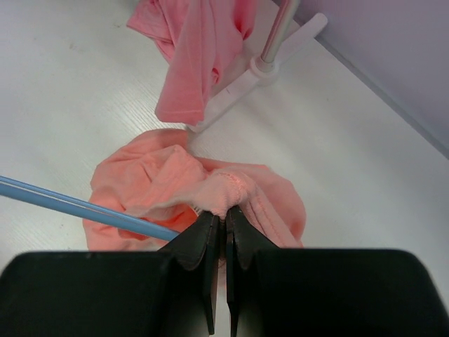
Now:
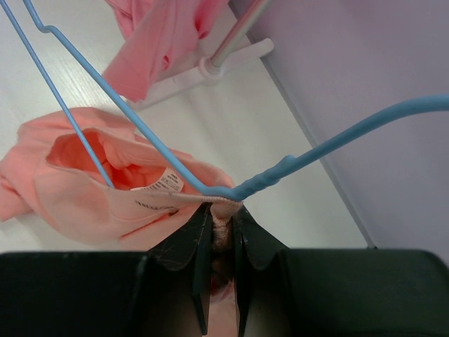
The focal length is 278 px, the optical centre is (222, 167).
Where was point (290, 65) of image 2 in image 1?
[352, 34]
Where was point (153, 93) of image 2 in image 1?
[210, 110]
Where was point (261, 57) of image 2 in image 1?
[315, 37]
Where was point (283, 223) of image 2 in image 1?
[392, 217]
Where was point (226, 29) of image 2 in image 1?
[269, 20]
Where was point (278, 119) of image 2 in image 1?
[353, 99]
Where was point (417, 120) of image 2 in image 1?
out of view
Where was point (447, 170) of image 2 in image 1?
out of view
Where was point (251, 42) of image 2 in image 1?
[300, 24]
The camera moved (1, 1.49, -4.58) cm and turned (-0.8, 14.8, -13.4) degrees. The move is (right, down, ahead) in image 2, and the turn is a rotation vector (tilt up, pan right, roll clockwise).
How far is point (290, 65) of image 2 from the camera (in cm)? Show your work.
In image 1: (352, 34)
Lens distortion: small
With the camera's turn undone = (352, 34) rotated by (0.8, -14.8, 13.4) degrees = (298, 65)
Shift in x = 298 − 290 = 8 px, too small to triangulate
Depth ≈ 64.7 cm
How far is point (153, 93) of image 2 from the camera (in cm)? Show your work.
In image 1: (210, 110)
Lens distortion: small
With the camera's turn undone = (210, 110) rotated by (0.8, -14.8, 13.4) degrees = (151, 94)
Shift in x = 151 − 153 = -2 px, too small to triangulate
Depth ≈ 50.4 cm
